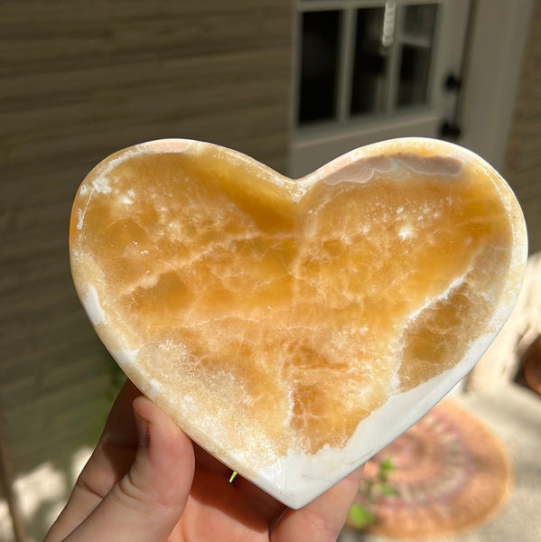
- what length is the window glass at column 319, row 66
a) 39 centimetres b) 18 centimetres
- a)
